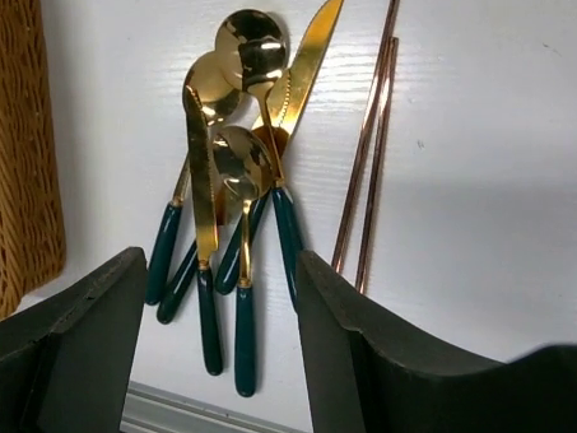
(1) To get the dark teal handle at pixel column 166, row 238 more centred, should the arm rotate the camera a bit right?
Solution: No
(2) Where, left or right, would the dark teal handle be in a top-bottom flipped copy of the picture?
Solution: Left
